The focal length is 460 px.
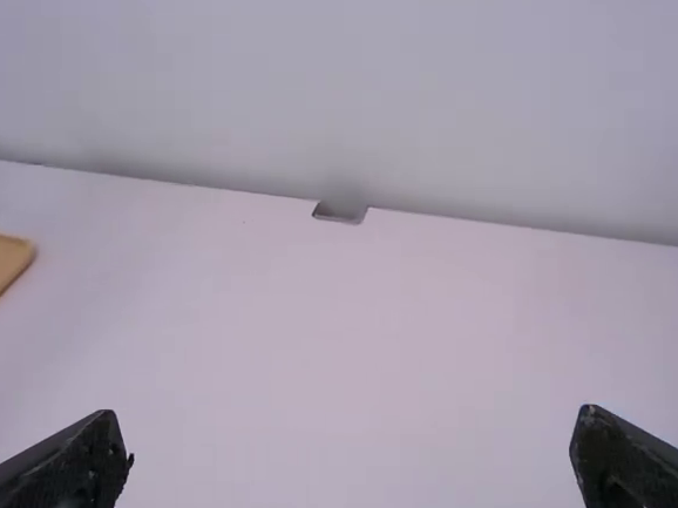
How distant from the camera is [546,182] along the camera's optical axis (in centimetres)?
46.9

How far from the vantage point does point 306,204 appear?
57.4 centimetres

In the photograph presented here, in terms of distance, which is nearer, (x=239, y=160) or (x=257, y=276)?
(x=257, y=276)

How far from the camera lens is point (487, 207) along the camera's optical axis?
51.8 centimetres

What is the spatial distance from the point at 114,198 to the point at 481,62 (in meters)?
0.510

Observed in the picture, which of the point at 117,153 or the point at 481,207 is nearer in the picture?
the point at 481,207

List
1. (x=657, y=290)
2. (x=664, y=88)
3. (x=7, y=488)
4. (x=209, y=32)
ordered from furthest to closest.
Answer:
(x=209, y=32), (x=657, y=290), (x=664, y=88), (x=7, y=488)

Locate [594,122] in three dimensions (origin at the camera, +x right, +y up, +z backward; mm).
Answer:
(228, 117, -407)

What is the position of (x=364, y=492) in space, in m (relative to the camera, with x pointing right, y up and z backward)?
(0.019, -0.177, -0.336)

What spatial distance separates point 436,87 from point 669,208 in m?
0.252

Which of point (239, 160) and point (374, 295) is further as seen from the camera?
point (239, 160)

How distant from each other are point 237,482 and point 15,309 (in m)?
0.360

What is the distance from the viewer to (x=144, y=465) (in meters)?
0.378

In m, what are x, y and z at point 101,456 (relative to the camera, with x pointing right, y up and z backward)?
(-0.045, -0.039, -0.087)

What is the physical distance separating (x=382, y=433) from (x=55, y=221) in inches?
21.21

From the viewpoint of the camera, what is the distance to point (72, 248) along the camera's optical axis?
589 millimetres

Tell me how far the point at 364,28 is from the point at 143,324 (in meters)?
0.367

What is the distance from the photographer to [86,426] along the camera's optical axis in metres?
0.083

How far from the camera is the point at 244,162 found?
0.610 meters

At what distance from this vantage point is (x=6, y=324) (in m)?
0.514

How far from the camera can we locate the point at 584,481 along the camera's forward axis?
0.088m

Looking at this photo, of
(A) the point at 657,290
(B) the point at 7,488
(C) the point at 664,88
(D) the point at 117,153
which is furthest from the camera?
(D) the point at 117,153

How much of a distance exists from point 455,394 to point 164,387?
264 millimetres
